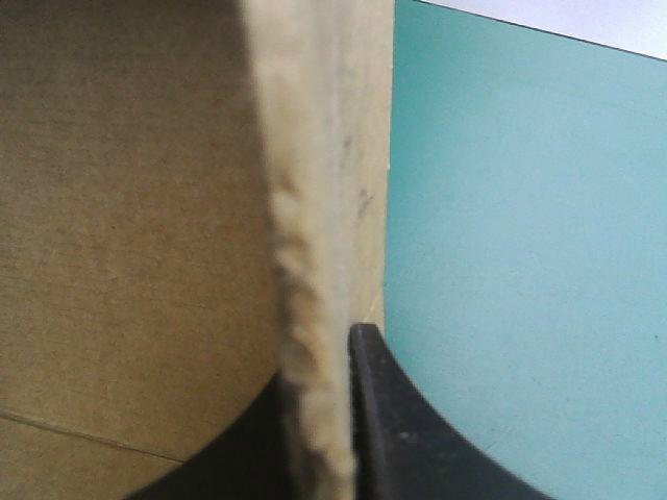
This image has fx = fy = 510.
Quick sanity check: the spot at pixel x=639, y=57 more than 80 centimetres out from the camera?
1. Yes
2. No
2. No
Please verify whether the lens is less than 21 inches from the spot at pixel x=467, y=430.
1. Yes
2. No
1. Yes
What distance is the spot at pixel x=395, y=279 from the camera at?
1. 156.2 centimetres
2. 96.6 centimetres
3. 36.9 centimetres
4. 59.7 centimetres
3. 36.9 centimetres
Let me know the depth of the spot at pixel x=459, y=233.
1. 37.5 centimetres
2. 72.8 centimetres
1. 37.5 centimetres
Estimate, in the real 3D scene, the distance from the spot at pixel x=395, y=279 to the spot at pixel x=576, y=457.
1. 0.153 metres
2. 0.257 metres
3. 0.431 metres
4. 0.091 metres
1. 0.153 metres
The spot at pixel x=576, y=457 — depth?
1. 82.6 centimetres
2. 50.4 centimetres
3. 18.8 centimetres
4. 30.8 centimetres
4. 30.8 centimetres
